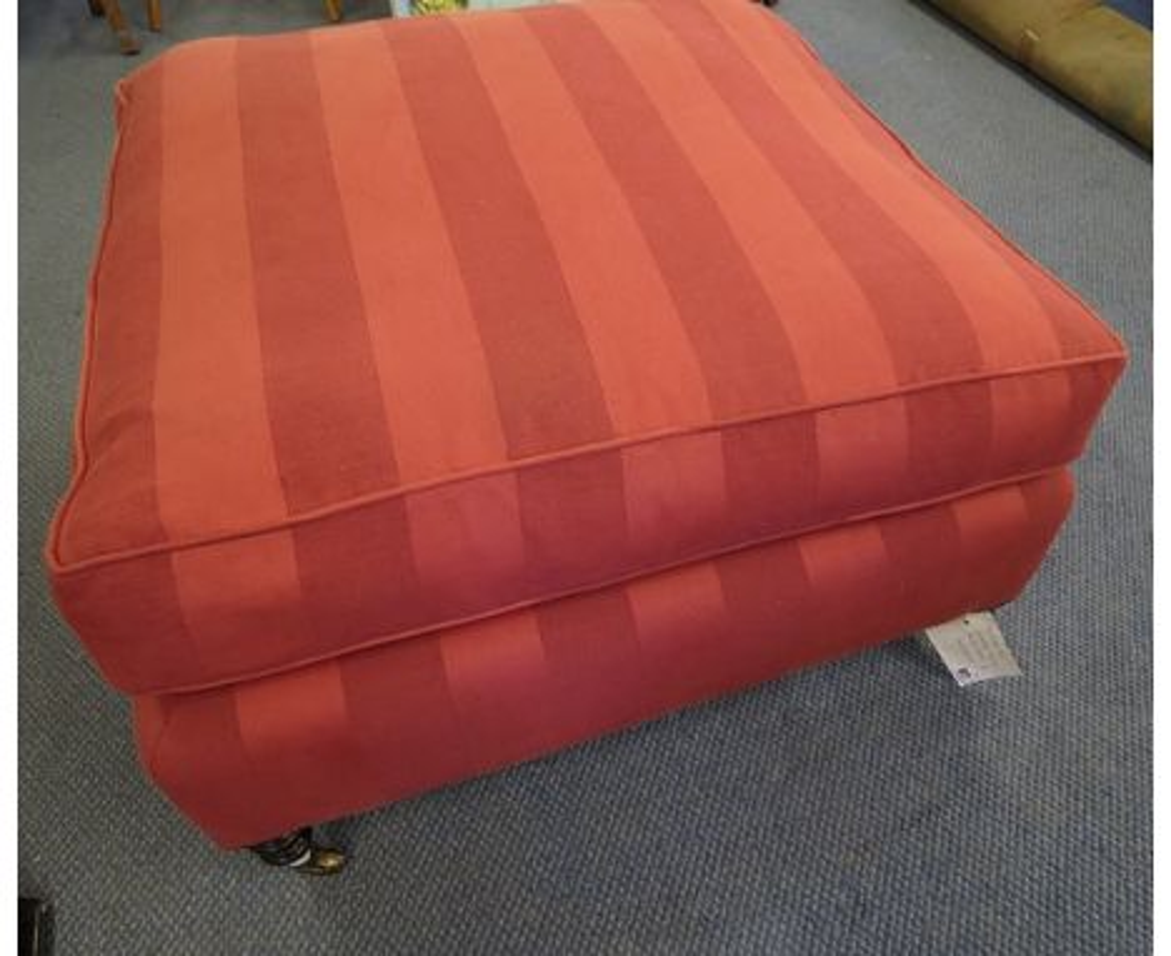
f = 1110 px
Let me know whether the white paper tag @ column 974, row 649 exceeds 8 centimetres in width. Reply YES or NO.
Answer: NO
